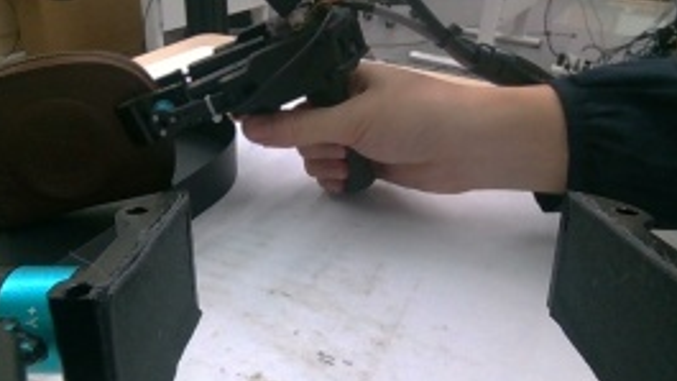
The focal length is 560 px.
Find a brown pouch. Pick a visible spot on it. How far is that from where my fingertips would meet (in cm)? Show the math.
Where the fingertips would meet: pixel (371, 259), depth ≈ 11.4 cm
Brown pouch: pixel (47, 154), depth ≈ 29.0 cm
Ahead = object depth − fingertip depth = 29.0 − 11.4 = 17.6 cm
Right of the fingertips ≈ -15.5 cm
Down from the fingertips ≈ -4.3 cm
Distance = √(ahead² + right² + down²) = √(17.6² + (-15.5)² + (-4.3)²) = 23.8 cm
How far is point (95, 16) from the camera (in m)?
2.407
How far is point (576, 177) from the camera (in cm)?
30.5
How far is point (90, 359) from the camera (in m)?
0.072
